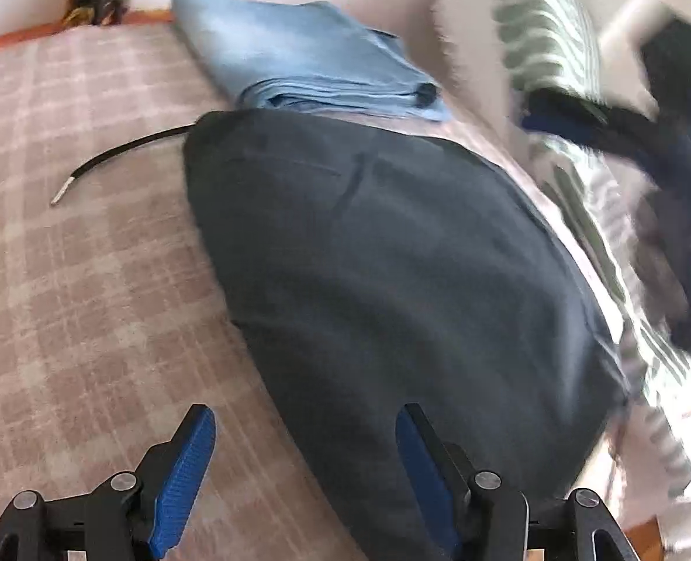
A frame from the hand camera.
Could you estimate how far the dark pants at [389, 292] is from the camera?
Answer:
16.6 cm
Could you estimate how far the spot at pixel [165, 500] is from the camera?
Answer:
6.0 cm
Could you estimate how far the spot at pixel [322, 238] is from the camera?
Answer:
16.6 cm
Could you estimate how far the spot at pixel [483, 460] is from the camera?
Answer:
14.7 cm
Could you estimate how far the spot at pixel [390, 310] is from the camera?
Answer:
16.2 cm
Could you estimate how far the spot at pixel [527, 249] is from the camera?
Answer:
22.5 cm
